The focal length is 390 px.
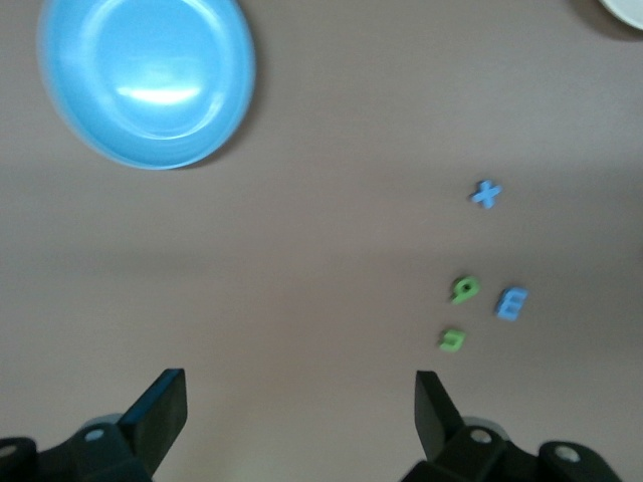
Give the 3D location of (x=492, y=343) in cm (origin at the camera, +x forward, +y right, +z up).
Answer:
(47.7, 20.7, -12.1)

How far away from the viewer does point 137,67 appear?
389 millimetres

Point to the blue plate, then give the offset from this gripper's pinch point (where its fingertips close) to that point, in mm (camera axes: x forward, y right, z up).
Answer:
[152, 74], offset (226, -164, 235)

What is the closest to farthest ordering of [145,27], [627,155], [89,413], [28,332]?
[145,27], [627,155], [28,332], [89,413]

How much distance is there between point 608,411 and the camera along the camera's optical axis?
50.4 centimetres

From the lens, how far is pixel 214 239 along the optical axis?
1.439ft

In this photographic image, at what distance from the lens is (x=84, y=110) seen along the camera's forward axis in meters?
0.39

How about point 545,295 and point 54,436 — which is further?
point 54,436

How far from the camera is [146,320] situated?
18.30 inches

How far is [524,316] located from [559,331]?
5.0 cm

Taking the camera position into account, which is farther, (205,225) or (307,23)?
(205,225)

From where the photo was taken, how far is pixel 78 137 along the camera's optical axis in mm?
408

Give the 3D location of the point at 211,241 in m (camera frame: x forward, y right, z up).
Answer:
(0.439, -0.128, 0.004)

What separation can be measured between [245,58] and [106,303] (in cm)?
32.0

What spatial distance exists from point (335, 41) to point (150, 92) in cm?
19.5

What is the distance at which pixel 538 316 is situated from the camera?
46.8cm

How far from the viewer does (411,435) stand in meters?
0.51

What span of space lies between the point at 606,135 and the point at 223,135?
0.40 metres
